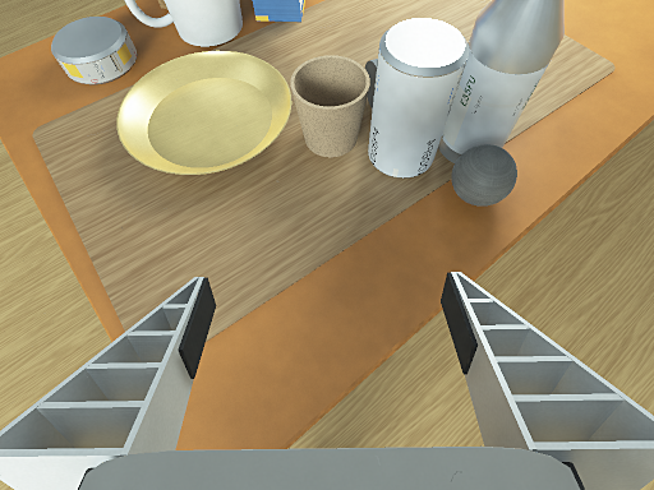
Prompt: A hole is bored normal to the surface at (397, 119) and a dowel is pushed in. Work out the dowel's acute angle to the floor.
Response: 0°

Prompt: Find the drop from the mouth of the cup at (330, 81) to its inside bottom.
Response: 6.6 cm

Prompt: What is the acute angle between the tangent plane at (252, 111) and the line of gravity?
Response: 90°

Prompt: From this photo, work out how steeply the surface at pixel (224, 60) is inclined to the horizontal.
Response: 42°

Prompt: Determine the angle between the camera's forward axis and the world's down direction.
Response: 28°

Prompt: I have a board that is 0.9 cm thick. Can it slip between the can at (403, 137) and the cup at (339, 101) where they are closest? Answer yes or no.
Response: No

